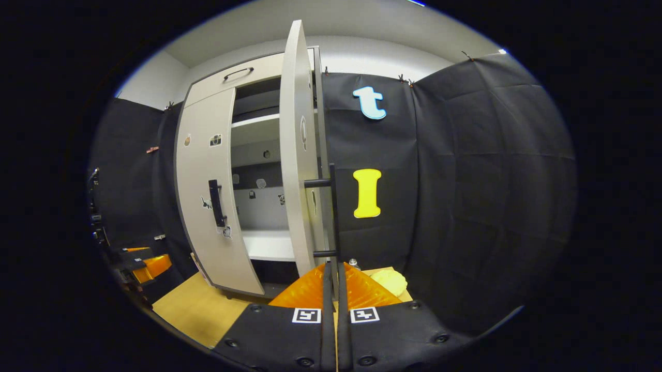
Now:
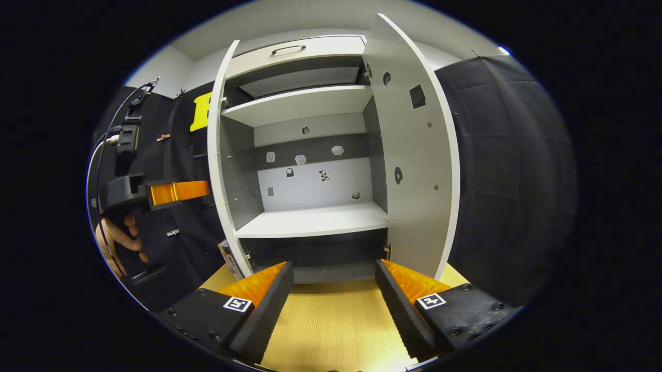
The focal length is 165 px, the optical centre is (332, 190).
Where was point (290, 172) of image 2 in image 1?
[252, 195]
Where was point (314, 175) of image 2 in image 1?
[273, 199]
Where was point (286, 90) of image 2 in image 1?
[252, 111]
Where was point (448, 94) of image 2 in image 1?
[434, 106]
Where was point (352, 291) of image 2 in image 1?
hidden
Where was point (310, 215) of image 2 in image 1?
[263, 238]
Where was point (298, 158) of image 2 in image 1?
[258, 181]
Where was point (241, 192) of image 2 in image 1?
hidden
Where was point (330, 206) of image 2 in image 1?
[287, 230]
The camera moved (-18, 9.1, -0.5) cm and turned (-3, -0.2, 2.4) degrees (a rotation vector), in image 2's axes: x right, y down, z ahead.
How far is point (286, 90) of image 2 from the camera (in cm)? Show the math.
Same point in image 1: (252, 111)
Lens distortion: too large to triangulate
Depth by eye: about 61.7 cm
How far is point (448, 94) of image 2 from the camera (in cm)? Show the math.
Same point in image 1: (434, 106)
Lens distortion: too large to triangulate
Depth by eye: about 71.5 cm
